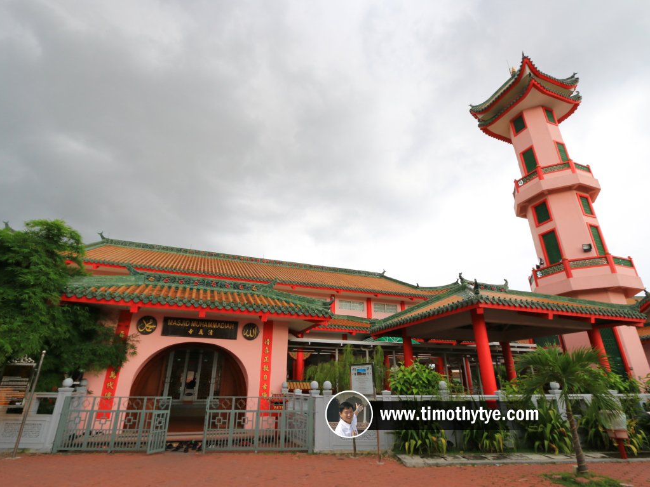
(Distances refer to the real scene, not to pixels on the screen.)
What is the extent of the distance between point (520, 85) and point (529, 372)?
20.2 meters

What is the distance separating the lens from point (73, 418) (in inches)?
288

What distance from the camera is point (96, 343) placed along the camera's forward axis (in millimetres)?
8535

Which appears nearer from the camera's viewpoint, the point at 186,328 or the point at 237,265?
the point at 186,328

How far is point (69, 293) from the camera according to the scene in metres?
8.00

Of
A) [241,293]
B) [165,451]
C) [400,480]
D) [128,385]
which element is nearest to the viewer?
[400,480]

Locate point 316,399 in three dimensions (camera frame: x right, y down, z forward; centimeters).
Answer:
(-21, 385, 795)

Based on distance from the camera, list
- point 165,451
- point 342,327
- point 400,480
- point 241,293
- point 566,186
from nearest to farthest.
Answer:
point 400,480 < point 165,451 < point 241,293 < point 342,327 < point 566,186

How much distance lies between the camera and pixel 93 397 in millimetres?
7501

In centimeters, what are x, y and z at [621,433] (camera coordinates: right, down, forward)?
(670, 432, 748)

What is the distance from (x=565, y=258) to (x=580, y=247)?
3.52 feet

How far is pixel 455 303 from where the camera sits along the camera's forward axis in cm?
997

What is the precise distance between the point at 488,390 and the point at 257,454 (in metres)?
6.78

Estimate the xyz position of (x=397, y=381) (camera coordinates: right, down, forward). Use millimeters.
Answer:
(1938, 3720, 8760)

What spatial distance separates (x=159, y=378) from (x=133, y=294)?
3460 mm

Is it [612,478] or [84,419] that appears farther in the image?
[84,419]

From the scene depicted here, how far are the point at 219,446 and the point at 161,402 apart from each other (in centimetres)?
183

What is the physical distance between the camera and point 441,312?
10.5 m

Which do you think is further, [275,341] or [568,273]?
[568,273]

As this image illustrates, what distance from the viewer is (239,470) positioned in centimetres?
614

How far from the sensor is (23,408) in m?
7.31

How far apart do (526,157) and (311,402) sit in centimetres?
2112

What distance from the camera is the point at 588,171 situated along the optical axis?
19803 mm
